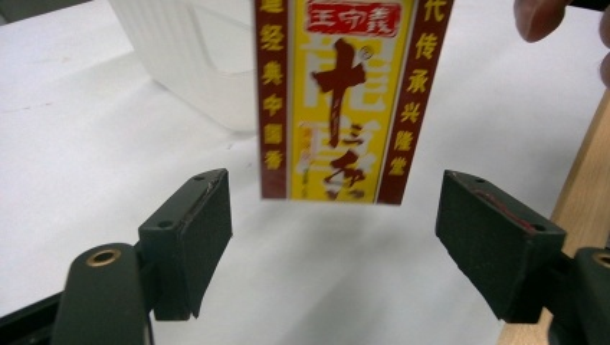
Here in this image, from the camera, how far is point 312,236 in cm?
25.2

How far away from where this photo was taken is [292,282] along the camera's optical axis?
20.8 centimetres

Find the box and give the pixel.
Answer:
[344, 101]

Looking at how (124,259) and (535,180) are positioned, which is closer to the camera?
(124,259)

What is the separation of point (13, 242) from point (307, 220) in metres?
0.190

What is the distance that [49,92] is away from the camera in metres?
0.296

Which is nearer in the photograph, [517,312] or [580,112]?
[517,312]

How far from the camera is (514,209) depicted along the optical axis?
7.8 cm

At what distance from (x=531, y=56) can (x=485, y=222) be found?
468 millimetres

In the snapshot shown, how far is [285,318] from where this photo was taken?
18.3 cm

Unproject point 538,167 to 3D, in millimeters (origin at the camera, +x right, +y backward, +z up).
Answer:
(210, -279, 5)

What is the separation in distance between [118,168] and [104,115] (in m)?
0.085

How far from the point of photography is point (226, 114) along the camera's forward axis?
295 mm

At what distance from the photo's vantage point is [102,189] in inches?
8.45

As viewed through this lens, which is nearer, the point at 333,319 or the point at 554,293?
the point at 554,293

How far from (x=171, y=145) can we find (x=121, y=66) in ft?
0.588

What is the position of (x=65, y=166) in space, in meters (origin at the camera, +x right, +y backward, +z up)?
(-0.175, -0.226, 0.005)

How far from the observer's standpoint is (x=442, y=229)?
0.110m
